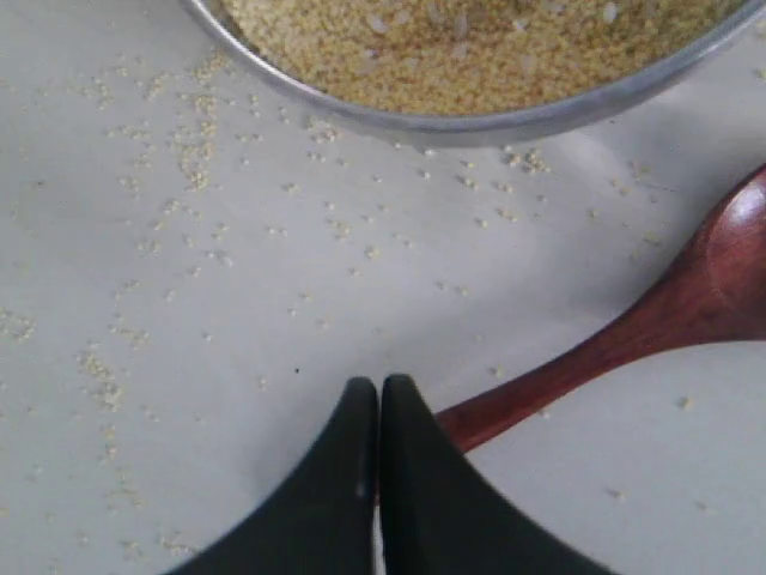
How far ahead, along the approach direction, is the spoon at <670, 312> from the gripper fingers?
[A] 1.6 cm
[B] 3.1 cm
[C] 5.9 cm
B
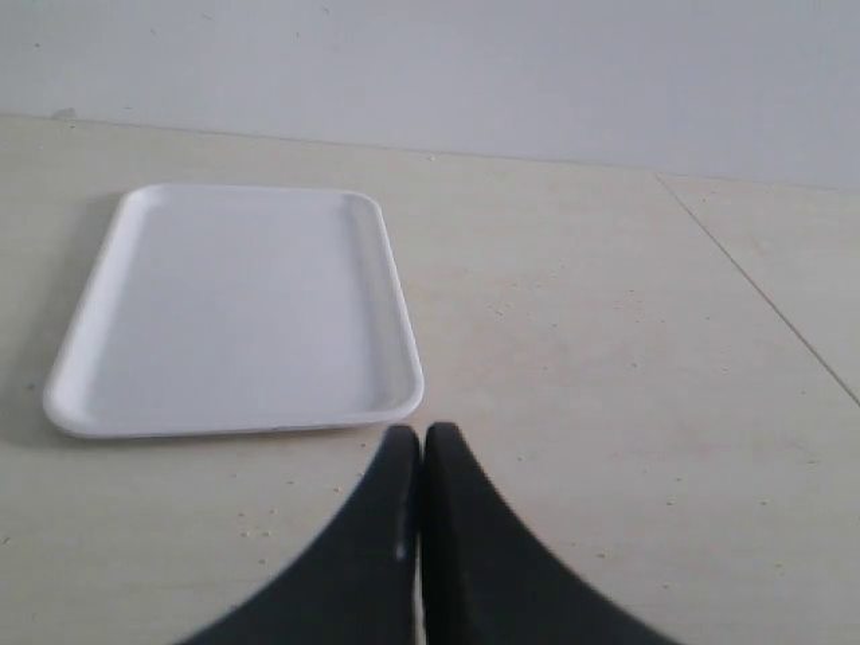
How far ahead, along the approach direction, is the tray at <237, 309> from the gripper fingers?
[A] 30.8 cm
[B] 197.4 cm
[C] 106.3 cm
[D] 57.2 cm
A
